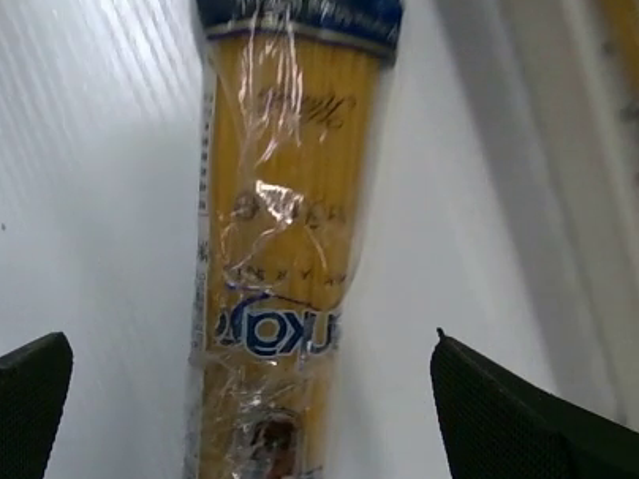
Input: In this image, is the pasta packet @ (299,48) less than 22 cm from the tips of the fingers? Return a boolean.
Output: True
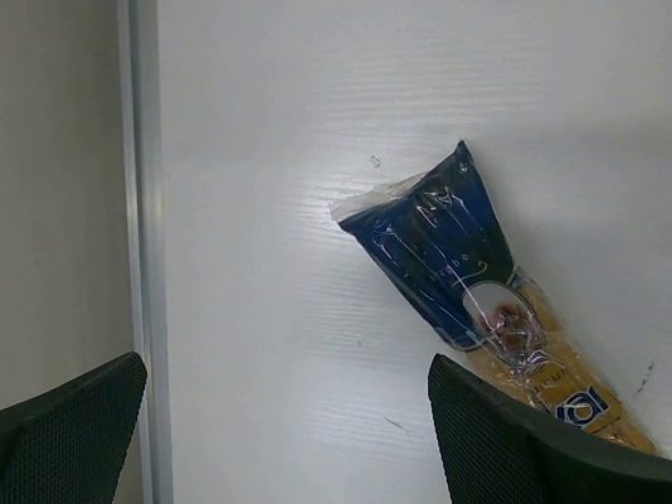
Input: In this image, is the packet less than 6.6 cm from the tips of the fingers? Return a boolean.
Output: False
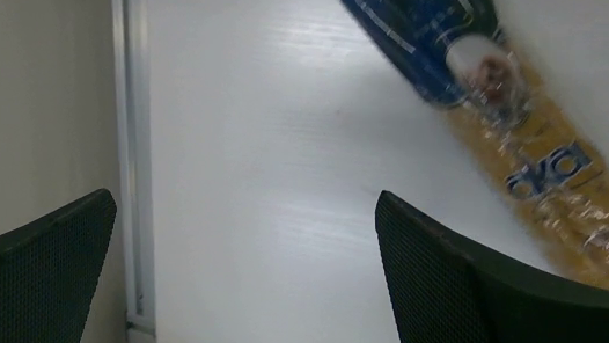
Input: In this image, is the packet less than 10 cm from the tips of the fingers? Return a boolean.
Output: False
